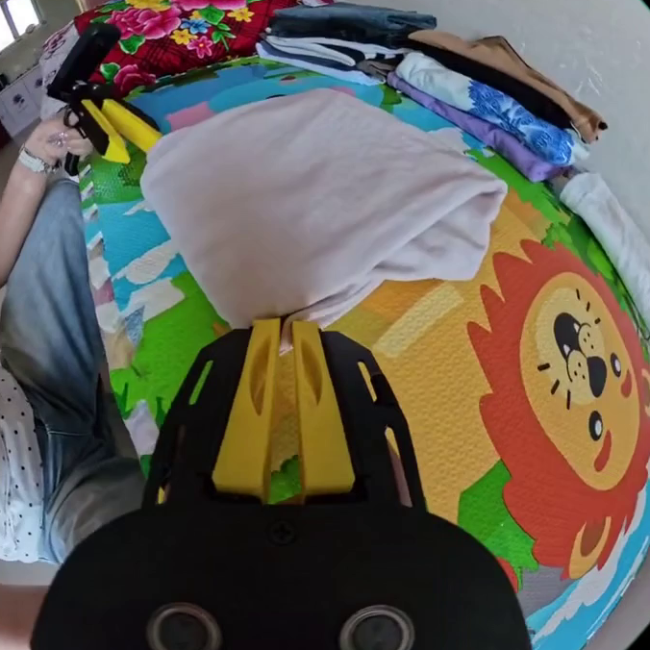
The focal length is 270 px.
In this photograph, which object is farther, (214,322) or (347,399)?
(214,322)

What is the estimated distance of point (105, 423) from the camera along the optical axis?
46.6cm

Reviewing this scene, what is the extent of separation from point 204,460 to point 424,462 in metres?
0.176

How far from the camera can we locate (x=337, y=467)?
0.063 meters

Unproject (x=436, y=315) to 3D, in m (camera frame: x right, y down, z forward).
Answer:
(0.101, -0.008, 0.237)

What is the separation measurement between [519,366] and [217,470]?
0.270 m

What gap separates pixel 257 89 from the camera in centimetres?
43.5

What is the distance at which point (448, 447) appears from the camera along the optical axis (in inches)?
7.44

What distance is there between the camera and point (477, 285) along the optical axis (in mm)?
257

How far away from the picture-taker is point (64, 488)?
0.255 m

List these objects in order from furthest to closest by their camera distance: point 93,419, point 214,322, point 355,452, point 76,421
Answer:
point 93,419, point 76,421, point 214,322, point 355,452

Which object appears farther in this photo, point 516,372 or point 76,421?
point 76,421

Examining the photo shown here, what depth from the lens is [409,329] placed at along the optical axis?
229mm

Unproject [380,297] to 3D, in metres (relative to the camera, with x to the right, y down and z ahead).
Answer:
(0.050, -0.024, 0.239)

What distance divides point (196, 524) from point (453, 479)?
201 millimetres

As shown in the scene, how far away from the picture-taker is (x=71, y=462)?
0.994 feet

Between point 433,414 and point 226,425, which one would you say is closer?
point 226,425

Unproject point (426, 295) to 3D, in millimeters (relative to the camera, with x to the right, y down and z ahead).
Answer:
(95, -27, 245)

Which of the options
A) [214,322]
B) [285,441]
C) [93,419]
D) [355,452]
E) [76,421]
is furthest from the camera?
[93,419]

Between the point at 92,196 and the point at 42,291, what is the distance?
204mm

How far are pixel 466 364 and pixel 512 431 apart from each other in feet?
0.242

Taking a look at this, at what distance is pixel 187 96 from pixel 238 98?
0.449 feet

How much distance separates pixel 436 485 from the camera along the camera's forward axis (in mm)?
176
